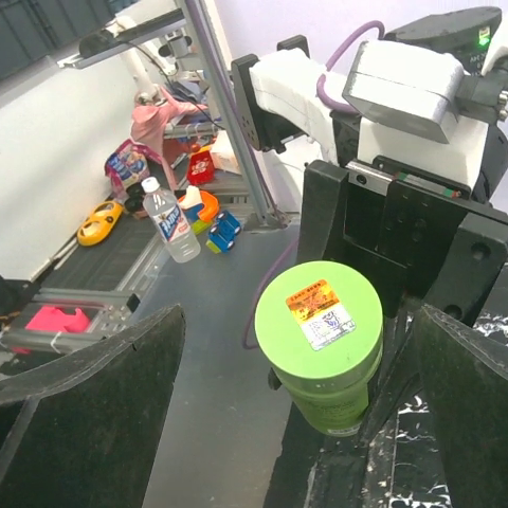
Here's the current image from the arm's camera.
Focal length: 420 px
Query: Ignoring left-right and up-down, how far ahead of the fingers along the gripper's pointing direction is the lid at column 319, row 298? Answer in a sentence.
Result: That'd be 0.5 inches.
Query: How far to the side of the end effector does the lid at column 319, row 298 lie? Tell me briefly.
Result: Just about 0.3 inches to the right.
